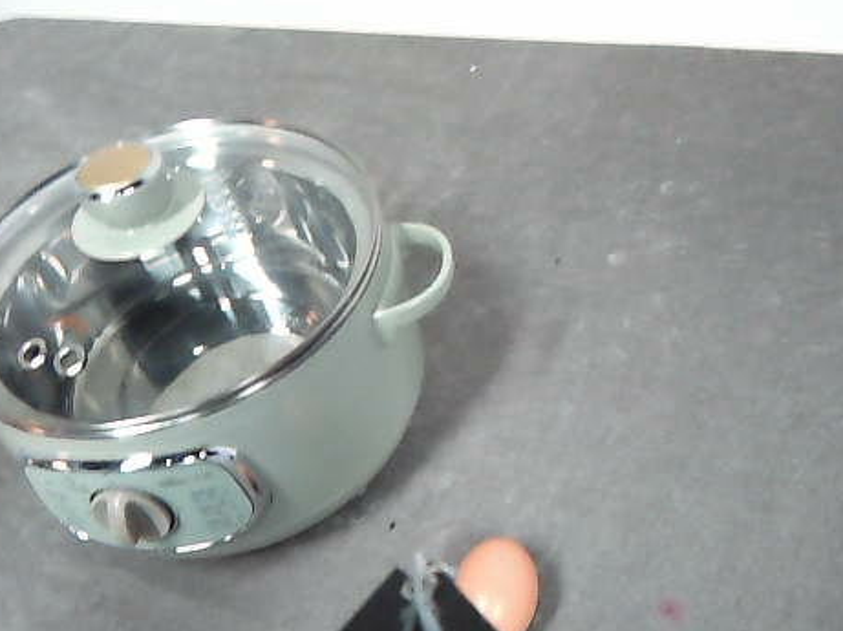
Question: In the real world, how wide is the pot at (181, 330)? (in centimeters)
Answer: Approximately 21.8 centimeters.

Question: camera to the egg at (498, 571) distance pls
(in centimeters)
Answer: Estimated at 40.7 centimeters.

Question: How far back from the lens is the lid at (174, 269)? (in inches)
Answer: Around 19.9 inches.

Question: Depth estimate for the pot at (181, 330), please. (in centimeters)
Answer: The camera is 53.0 centimeters from the pot at (181, 330).

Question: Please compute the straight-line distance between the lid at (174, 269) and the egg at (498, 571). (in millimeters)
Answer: About 272 millimeters apart.

